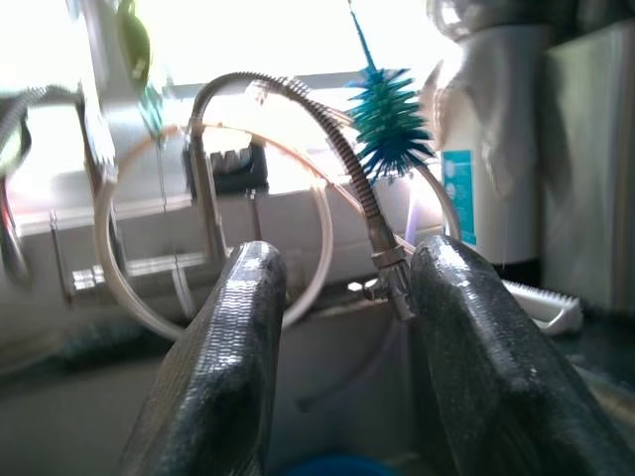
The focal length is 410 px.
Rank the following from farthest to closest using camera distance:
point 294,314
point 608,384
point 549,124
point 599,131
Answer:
point 294,314 → point 549,124 → point 599,131 → point 608,384

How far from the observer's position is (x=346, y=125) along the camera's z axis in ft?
0.996

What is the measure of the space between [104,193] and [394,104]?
0.272 m

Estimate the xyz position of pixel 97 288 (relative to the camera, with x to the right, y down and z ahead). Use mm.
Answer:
(-208, 48, 368)

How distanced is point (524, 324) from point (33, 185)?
0.457 meters

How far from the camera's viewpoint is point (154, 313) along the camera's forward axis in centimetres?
37.5

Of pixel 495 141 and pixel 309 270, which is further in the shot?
pixel 309 270

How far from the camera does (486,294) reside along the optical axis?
0.227 ft

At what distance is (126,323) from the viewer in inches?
15.37

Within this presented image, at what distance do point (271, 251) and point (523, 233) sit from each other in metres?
0.359

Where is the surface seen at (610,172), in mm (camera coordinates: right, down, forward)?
(226, -50, 301)

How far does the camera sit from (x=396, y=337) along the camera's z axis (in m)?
0.461

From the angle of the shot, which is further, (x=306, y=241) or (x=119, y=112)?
(x=306, y=241)

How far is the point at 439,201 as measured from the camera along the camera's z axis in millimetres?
343

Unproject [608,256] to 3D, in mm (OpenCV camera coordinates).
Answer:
(232, 16, 312)

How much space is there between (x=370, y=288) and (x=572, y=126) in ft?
0.732

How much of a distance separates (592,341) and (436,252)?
282mm

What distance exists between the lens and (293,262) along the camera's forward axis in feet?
1.468

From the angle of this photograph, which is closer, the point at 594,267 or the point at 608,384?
the point at 608,384

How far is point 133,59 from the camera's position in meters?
0.329

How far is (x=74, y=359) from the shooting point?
36.2 cm

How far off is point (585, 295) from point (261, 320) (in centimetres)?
35.8

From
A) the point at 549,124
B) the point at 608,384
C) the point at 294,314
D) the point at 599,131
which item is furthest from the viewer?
the point at 294,314
